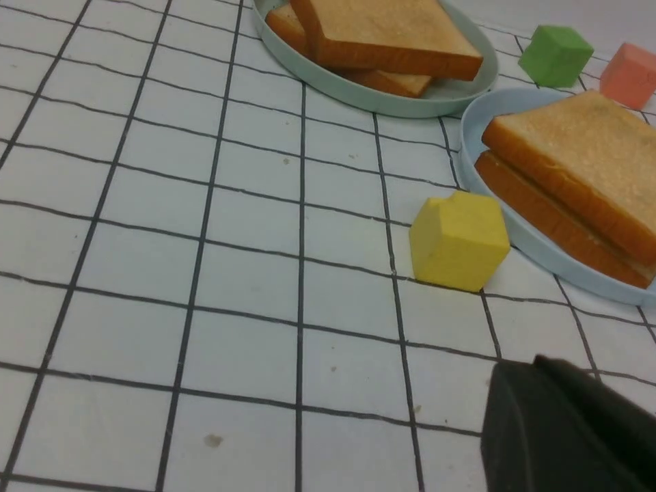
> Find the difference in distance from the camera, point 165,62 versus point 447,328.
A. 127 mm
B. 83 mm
B
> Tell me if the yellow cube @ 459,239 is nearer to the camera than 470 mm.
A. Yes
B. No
A
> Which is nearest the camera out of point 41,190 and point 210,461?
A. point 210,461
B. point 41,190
A
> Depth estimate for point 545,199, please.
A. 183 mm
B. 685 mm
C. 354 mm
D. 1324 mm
C
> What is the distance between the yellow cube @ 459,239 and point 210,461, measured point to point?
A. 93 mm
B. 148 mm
B
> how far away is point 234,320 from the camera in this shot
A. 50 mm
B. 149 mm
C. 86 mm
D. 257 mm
D
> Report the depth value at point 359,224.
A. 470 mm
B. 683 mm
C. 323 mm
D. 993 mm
C
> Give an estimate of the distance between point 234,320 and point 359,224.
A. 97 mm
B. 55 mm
A
